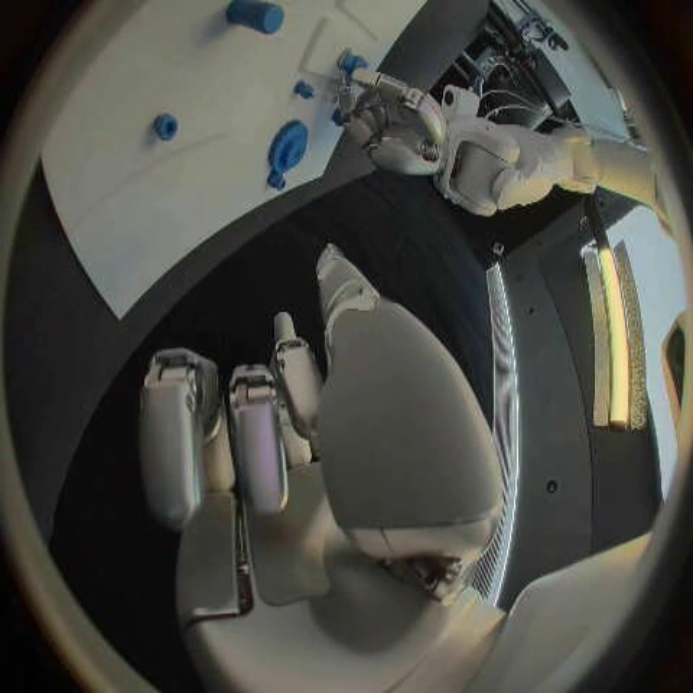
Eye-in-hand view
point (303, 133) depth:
0.6ft
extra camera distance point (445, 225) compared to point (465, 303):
0.9ft
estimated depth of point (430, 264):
4.3ft
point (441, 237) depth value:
5.1ft
